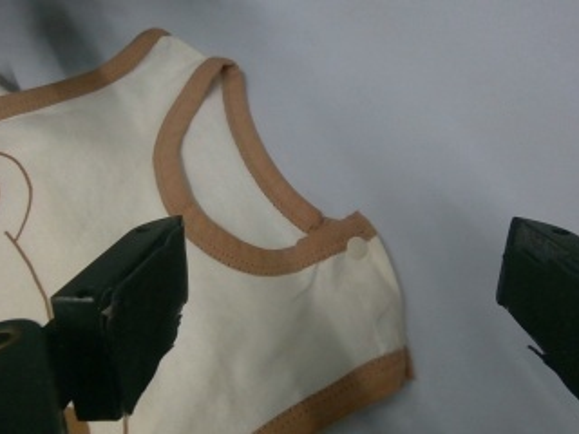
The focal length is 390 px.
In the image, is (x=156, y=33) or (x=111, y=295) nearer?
(x=111, y=295)

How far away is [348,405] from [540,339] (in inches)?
3.02

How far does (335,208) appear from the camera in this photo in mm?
174

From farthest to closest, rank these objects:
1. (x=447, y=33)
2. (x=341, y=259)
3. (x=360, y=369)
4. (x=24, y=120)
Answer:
(x=447, y=33), (x=24, y=120), (x=341, y=259), (x=360, y=369)

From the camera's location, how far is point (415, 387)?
0.14 metres

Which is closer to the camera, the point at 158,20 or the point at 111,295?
the point at 111,295

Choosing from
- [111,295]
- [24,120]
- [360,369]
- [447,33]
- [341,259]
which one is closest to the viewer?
[111,295]

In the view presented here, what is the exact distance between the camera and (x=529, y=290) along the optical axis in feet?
0.27

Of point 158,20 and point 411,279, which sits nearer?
point 411,279

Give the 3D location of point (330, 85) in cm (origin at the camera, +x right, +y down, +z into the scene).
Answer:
(2.2, -6.9, 20.5)

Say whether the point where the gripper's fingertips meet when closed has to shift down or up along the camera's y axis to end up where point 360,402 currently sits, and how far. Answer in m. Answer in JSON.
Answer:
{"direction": "down", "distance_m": 0.059}

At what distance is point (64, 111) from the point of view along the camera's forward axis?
0.20 meters

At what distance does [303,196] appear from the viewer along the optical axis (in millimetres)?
177

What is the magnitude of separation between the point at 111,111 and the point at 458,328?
192 mm

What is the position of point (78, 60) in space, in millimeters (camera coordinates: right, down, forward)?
(-118, -88, 223)

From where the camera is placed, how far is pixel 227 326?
153mm

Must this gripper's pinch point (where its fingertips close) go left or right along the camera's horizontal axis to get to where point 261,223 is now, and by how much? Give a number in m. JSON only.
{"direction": "left", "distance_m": 0.025}

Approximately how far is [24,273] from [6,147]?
64 mm

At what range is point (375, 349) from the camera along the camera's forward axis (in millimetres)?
146

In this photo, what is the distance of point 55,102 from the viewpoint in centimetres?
20.0

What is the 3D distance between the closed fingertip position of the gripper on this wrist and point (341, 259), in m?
0.05

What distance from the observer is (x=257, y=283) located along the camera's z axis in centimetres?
16.0

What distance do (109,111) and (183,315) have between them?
11.6 cm

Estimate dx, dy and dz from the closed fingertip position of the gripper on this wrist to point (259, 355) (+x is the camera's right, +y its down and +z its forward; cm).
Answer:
(-2.4, 4.5, 3.6)

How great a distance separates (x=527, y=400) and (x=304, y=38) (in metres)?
0.20

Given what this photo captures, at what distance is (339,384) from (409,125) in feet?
0.41

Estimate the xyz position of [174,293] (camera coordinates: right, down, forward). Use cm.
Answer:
(-2.5, 1.7, 8.7)
